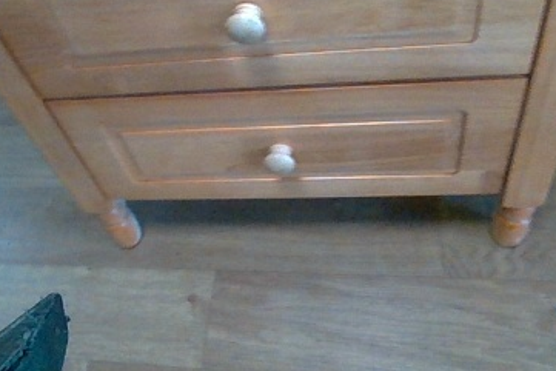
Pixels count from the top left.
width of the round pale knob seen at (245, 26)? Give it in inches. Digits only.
1.0

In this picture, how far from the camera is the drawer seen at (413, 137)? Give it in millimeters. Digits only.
489

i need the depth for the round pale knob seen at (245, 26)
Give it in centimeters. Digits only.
39.1

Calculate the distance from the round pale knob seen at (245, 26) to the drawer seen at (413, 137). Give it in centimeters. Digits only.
17.7

